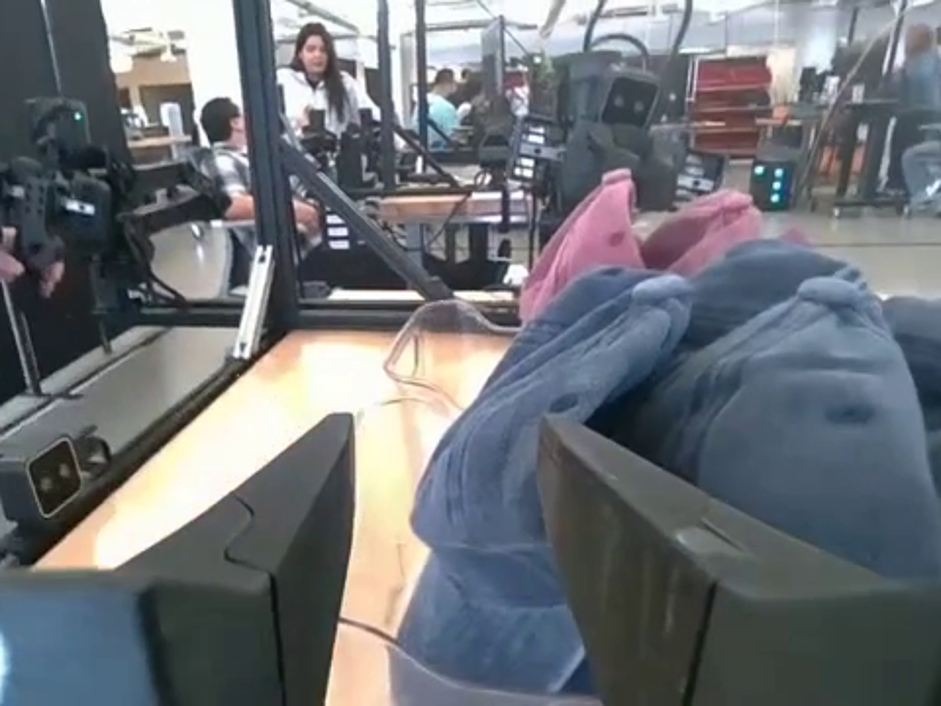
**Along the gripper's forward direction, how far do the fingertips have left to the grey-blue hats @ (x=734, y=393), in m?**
The approach-axis offset between the TCP and the grey-blue hats @ (x=734, y=393) is 0.059m.

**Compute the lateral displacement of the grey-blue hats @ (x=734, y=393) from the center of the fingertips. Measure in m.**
The off-center distance of the grey-blue hats @ (x=734, y=393) from the gripper centerline is 0.084m to the right.

